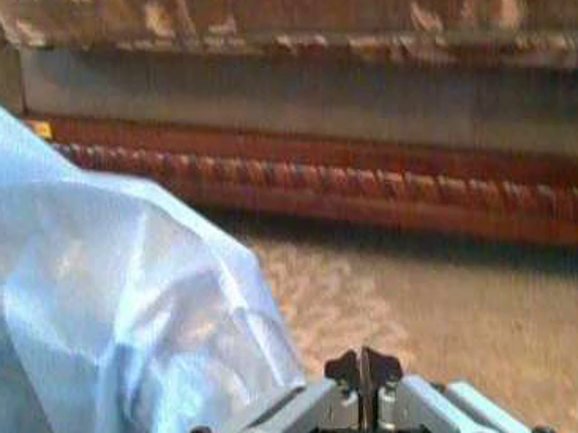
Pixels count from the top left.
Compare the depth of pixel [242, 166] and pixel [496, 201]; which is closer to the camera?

pixel [496, 201]

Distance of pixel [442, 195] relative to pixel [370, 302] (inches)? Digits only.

5.9

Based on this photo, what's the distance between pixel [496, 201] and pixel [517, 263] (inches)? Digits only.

6.0

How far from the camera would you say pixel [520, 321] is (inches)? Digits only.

25.5

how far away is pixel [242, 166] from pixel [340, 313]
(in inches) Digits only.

8.1

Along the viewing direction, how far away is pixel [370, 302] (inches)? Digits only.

27.6

